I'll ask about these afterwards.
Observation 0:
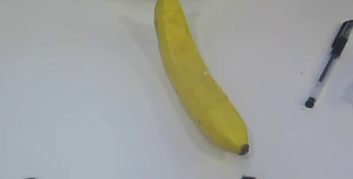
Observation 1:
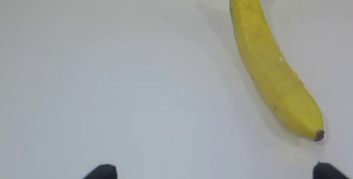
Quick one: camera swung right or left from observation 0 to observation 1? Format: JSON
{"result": "left"}
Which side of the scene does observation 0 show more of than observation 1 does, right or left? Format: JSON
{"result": "right"}
